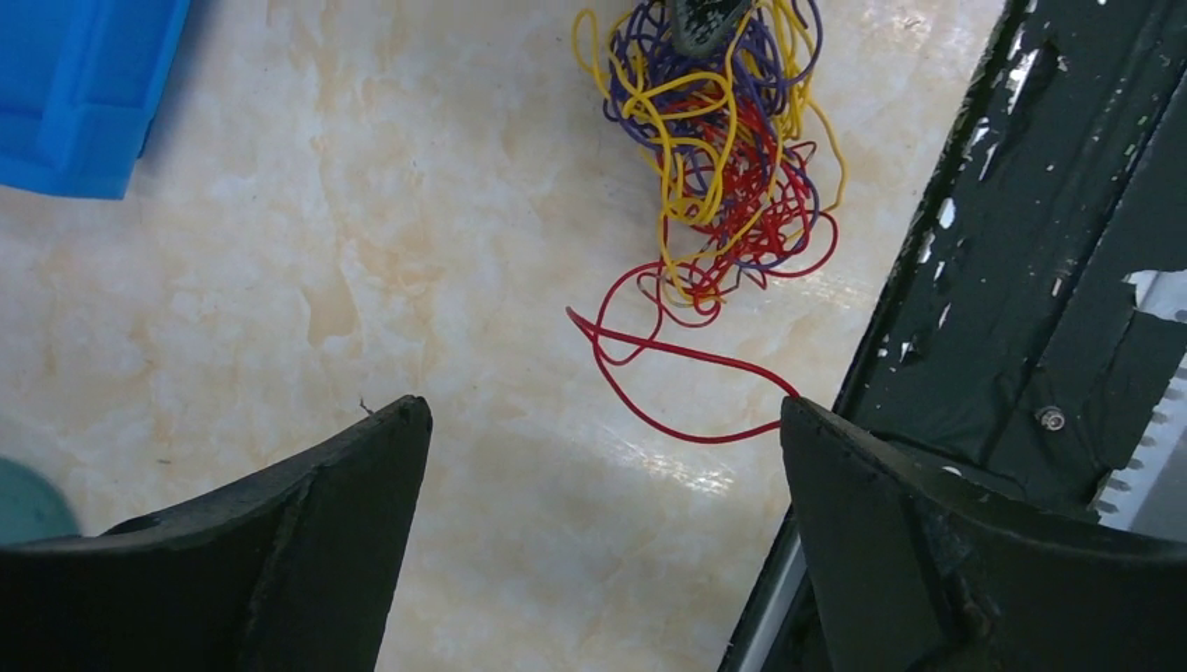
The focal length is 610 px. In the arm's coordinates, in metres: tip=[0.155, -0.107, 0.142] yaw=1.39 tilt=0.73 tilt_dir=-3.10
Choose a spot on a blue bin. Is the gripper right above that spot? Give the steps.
Blue bin: at (88, 49)
Where the gripper would land: (660, 332)
Gap right in the image ≈ -0.219 m
Gap up in the image ≈ 0.115 m
Image right, in the arm's axes = (cos(yaw), sin(yaw)) = (cos(1.39), sin(1.39)) = (0.180, 0.984)
Image up, in the arm's axes = (-sin(yaw), cos(yaw)) = (-0.984, 0.180)
Move = gap right * image right + gap up * image up = -0.219 * (0.180, 0.984) + 0.115 * (-0.984, 0.180) = (-0.153, -0.195) m
Target = tip + move = (0.155, -0.107) + (-0.153, -0.195) = (0.002, -0.302) m
Distance to move = sqrt((-0.153)^2 + (-0.195)^2) = 0.248 m
Lined up (within 0.02 m)? 0.248 >= 0.02, so no
